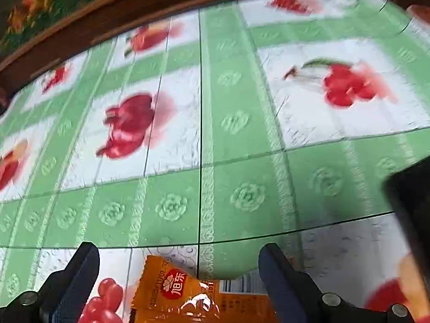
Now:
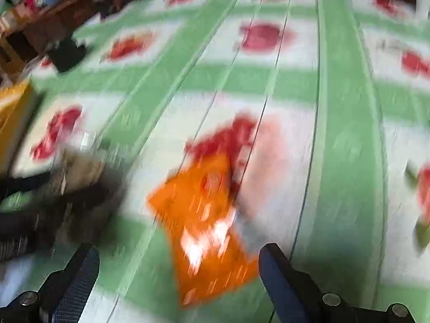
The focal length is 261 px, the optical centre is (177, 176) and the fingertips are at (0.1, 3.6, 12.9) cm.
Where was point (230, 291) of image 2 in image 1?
out of view
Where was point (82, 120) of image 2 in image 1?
out of view
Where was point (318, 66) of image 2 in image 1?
[200, 153]
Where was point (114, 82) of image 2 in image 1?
out of view
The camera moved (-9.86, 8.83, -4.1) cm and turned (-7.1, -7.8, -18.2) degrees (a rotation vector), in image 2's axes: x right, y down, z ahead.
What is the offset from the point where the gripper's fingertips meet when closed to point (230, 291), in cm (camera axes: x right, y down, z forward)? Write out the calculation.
Match in image 1: out of view, so can't triangulate
Depth by eye ≈ 14.3 cm
Right of the camera ≈ 3.2 cm
Down from the camera ≈ 6.9 cm
From the fingertips = (right, down, depth) − fingertips = (3.2, 6.9, 14.3) − (0.1, 3.6, 12.9) = (3.1, 3.3, 1.4) cm
Between the fingers? no
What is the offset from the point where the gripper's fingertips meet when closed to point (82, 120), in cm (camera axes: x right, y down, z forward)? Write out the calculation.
Match in image 1: out of view, so can't triangulate
Depth by eye ≈ 29.1 cm
Right of the camera ≈ -11.3 cm
Down from the camera ≈ -6.7 cm
From the fingertips = (right, down, depth) − fingertips = (-11.3, -6.7, 29.1) − (0.1, 3.6, 12.9) = (-11.4, -10.3, 16.2) cm
Between the fingers? no
